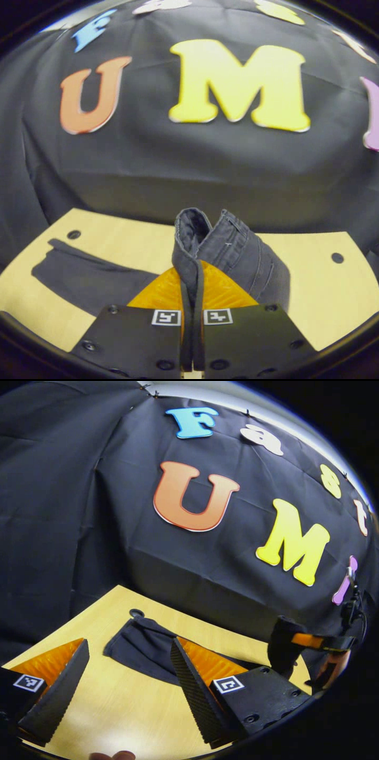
How far into the scene is the point at x=114, y=598, counting from the camera? Tell me briefly. -> 53.0 cm from the camera.
closer to camera: the point at x=206, y=681 or the point at x=247, y=532? Tell me briefly. -> The point at x=206, y=681 is closer to the camera.
Distance of the point at x=7, y=525 from the lens? Tell me briefly. -> It's roughly 31.3 cm from the lens.
Can you measure the point at x=194, y=685 to the point at x=7, y=525? Tell me briefly. -> I'd say 71.2 cm.
Quick one: depth of the point at x=208, y=657? Tell me briefly. -> The point at x=208, y=657 sits about 11.2 cm away.
Compute the norm of the vector from the point at x=247, y=532 to the point at x=206, y=681. Tell me briefly. -> My estimate is 60.0 cm.
Report the depth value at the point at x=194, y=685. Tell me briefly. -> The camera is 8.3 cm from the point at x=194, y=685.
How far is the point at x=213, y=606 from me, looking through this camera? Tell me briefly. -> 66.4 cm from the camera.
